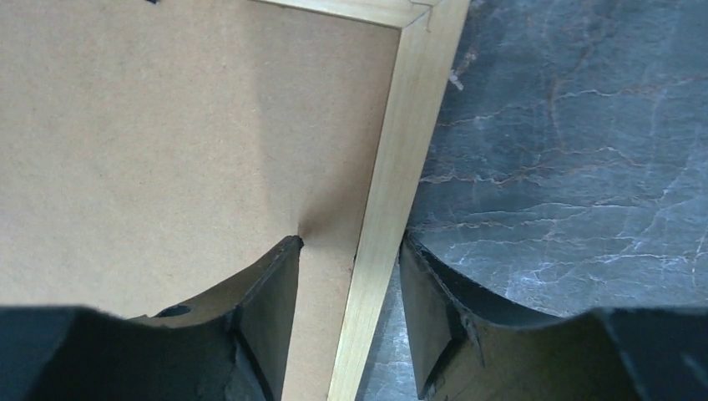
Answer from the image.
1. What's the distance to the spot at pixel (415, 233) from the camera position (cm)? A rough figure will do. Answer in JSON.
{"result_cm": 15}
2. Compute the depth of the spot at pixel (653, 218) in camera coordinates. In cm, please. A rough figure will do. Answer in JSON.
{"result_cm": 12}
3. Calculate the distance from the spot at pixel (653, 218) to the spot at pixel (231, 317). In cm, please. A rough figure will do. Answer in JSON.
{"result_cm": 14}
